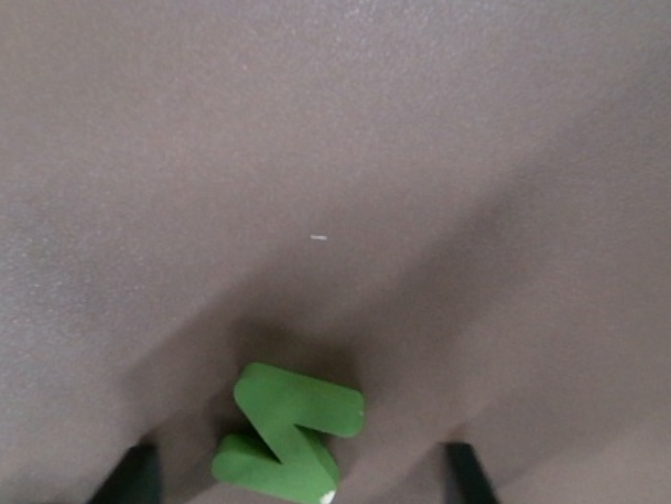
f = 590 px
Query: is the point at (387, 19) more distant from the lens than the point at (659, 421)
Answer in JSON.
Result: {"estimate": false}
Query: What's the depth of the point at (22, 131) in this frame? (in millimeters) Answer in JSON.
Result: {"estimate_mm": 132}
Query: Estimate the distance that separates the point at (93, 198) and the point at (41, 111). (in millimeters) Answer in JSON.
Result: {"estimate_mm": 22}
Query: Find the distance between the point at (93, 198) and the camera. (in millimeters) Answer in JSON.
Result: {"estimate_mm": 136}
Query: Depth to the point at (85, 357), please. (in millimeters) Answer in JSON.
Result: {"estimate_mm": 144}
